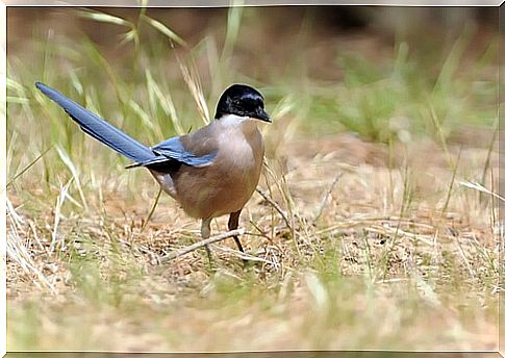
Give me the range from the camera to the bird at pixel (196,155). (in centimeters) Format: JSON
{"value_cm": 139}

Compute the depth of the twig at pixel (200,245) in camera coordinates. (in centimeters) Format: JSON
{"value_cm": 141}

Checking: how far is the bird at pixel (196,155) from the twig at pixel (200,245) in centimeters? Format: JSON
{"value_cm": 9}

